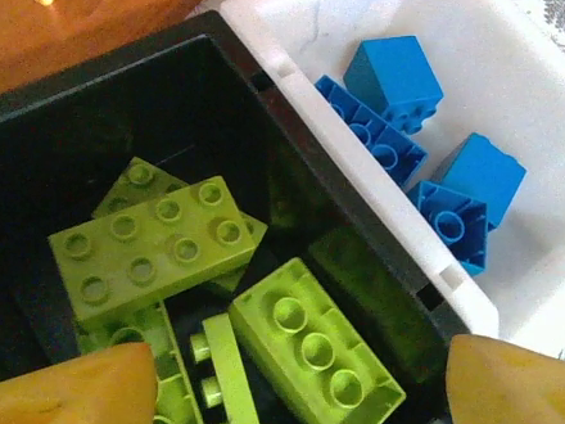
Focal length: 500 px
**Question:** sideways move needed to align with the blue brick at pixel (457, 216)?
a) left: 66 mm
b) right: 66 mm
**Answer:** b) right: 66 mm

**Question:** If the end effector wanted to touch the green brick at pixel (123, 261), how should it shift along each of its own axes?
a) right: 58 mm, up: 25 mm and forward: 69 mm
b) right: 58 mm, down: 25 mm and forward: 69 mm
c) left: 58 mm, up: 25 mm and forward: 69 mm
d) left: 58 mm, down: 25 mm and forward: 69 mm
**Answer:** d) left: 58 mm, down: 25 mm and forward: 69 mm

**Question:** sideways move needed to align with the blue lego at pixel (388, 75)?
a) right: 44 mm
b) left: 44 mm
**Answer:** a) right: 44 mm

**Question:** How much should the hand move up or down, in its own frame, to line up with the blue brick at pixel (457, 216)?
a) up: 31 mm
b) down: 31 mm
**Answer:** b) down: 31 mm

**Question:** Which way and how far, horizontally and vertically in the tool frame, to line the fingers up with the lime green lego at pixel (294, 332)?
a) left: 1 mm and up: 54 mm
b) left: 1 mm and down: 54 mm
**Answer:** b) left: 1 mm and down: 54 mm

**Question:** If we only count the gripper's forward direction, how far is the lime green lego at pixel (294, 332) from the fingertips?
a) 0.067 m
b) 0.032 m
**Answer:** a) 0.067 m

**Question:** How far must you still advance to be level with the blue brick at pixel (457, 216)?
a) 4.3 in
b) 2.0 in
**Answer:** a) 4.3 in

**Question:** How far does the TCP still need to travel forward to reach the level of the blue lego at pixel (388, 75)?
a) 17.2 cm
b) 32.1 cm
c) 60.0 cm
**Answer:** a) 17.2 cm

